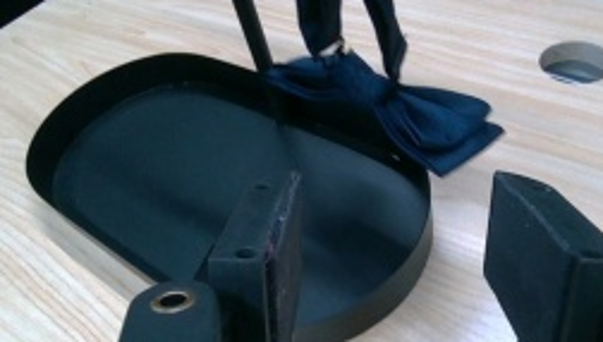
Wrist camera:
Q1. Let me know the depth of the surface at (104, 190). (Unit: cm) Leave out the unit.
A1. 37.2

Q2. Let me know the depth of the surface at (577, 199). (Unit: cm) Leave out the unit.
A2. 27.7

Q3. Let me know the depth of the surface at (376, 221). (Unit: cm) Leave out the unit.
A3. 29.7

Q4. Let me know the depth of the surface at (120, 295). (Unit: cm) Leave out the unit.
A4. 30.8

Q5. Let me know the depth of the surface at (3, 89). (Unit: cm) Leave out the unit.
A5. 50.0

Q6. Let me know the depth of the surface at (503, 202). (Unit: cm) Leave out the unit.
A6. 9.4

